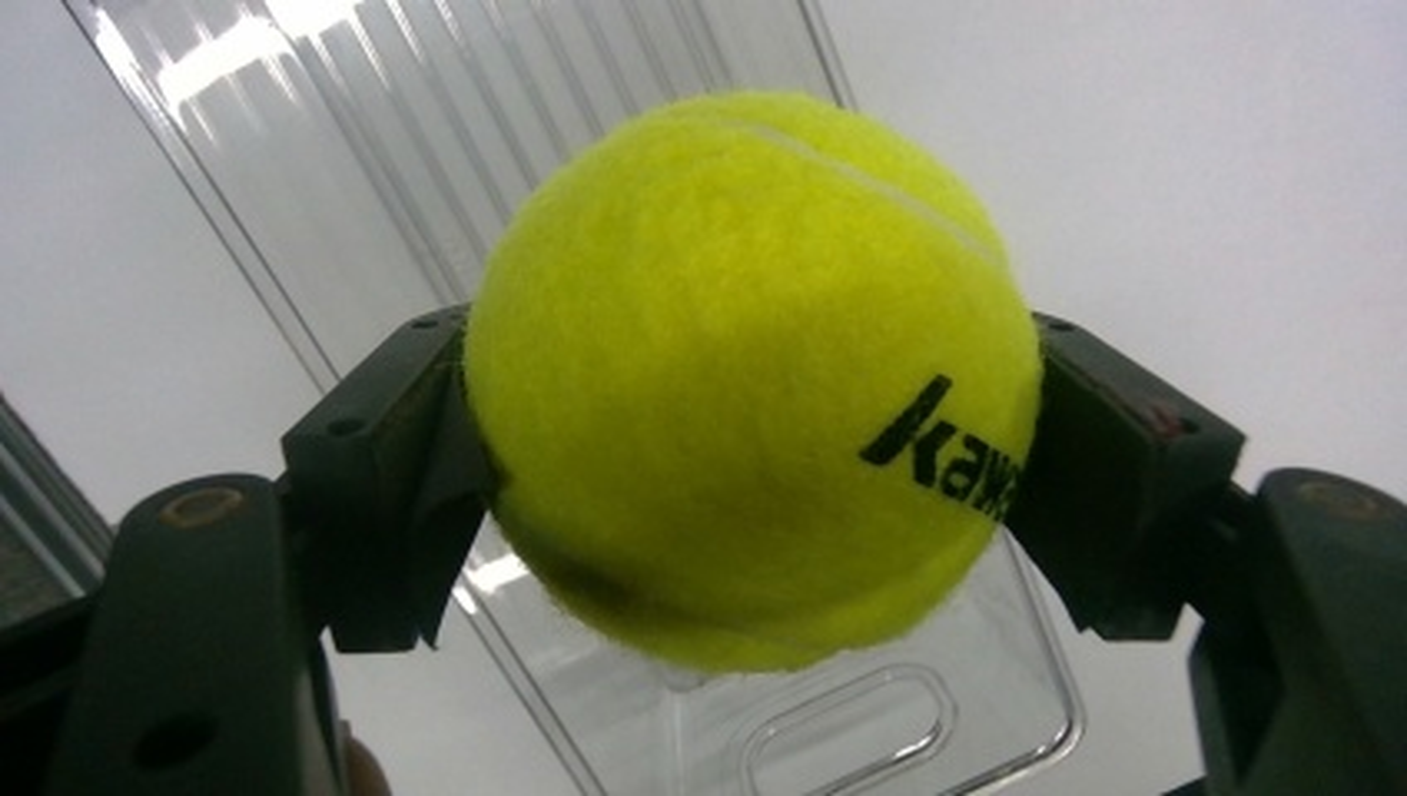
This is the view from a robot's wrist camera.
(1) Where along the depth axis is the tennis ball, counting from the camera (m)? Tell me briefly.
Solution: Maybe 0.054m.
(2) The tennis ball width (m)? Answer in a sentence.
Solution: My estimate is 0.050m.
